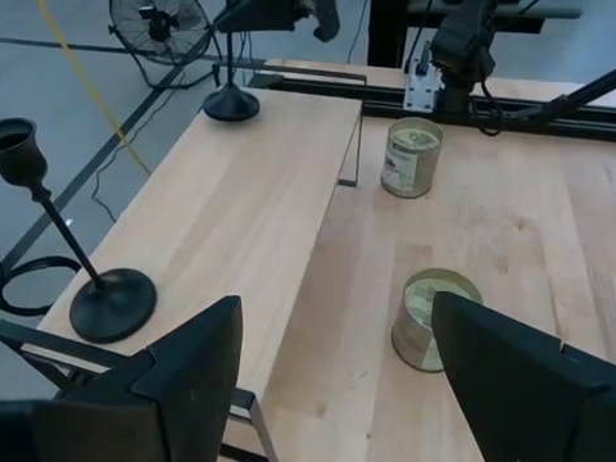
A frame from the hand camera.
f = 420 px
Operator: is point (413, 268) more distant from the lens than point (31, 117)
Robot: no
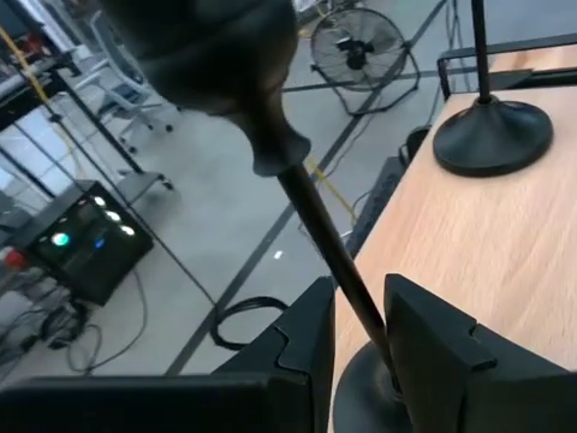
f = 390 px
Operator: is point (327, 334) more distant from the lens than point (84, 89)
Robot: no
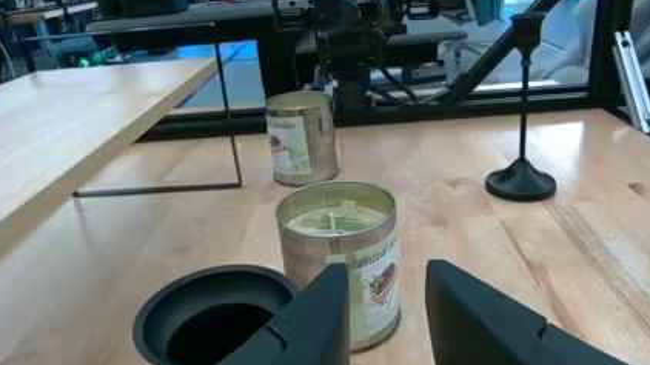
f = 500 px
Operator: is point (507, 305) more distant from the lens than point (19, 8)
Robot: no
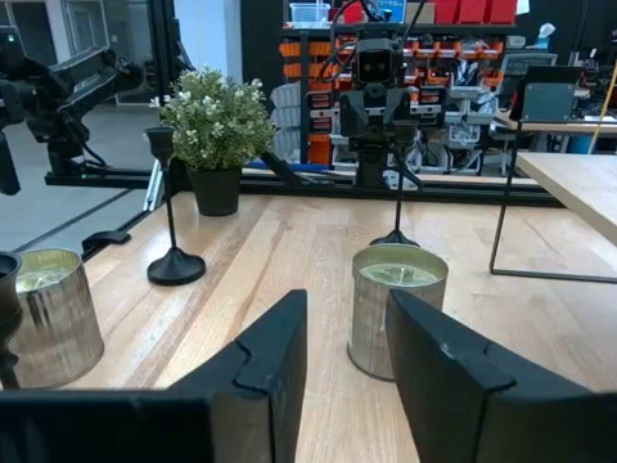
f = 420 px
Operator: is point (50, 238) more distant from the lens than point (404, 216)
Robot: yes
